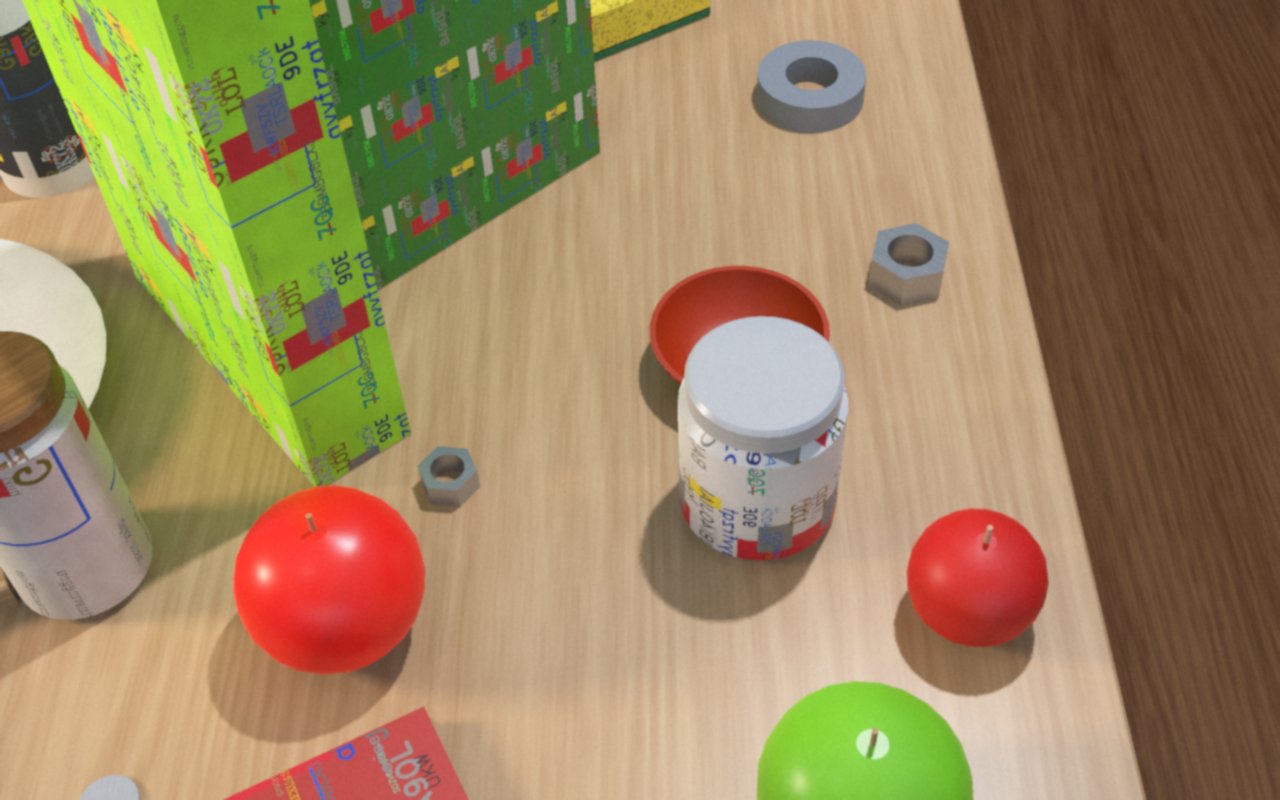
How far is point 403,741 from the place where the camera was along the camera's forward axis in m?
0.631

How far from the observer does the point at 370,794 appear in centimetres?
61.6

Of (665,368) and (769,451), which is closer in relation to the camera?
(769,451)

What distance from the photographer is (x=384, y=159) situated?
76.3 cm

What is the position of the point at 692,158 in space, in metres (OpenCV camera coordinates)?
(0.031, -0.143, 0.881)

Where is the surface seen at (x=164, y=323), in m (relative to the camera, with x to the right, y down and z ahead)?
(-0.258, -0.042, 0.807)

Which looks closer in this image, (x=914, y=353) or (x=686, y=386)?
(x=686, y=386)

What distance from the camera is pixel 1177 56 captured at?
2.320m

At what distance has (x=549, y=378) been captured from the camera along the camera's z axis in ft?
2.538

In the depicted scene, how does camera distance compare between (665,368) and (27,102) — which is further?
(27,102)

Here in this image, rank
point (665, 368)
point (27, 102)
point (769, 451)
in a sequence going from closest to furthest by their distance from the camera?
point (769, 451) < point (665, 368) < point (27, 102)

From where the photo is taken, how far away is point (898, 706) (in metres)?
0.566

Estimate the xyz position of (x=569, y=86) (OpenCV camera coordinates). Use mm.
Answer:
(-39, -176, 831)

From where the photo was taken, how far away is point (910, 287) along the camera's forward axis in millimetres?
790

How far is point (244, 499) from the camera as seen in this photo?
729mm

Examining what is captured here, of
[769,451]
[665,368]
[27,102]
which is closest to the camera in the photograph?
[769,451]

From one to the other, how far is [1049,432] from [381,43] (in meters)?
0.380

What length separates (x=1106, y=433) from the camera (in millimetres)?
1847

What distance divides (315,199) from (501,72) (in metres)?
0.204

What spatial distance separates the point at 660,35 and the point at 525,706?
484mm

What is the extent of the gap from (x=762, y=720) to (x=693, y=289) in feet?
0.790

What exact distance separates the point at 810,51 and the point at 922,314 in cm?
21.0

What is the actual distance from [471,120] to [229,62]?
0.254m
